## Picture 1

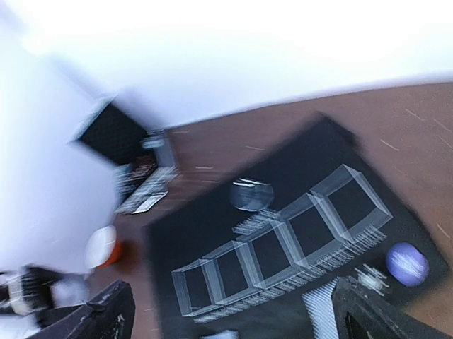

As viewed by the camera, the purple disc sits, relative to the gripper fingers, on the right.
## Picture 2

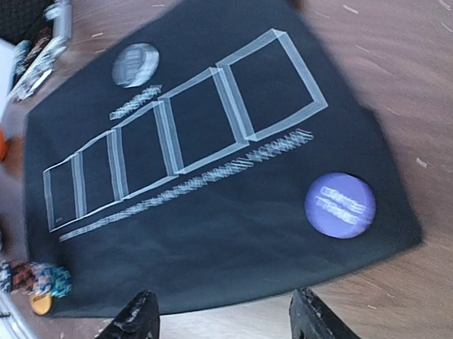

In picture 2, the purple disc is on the right.
